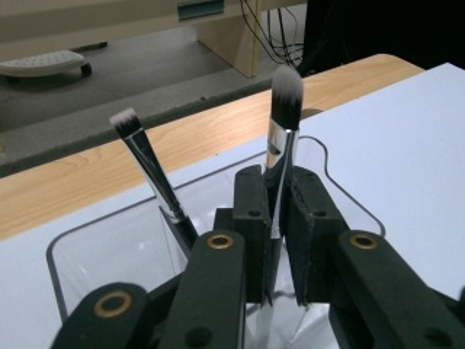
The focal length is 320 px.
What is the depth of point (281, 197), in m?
0.097
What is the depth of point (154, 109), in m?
1.425
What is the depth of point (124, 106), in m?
1.433
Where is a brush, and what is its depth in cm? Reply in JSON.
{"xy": [124, 121], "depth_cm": 11.3}
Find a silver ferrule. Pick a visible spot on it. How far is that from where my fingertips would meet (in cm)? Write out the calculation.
Where the fingertips would meet: at (268, 195), depth ≈ 11.4 cm
Silver ferrule: at (137, 141), depth ≈ 11.4 cm
Ahead = object depth - fingertip depth = 11.4 - 11.4 = 0.0 cm
Right of the fingertips ≈ -4.7 cm
Down from the fingertips ≈ -1.9 cm
Distance = √(ahead² + right² + down²) = √(0.0² + (-4.7)² + (-1.9)²) = 5.1 cm
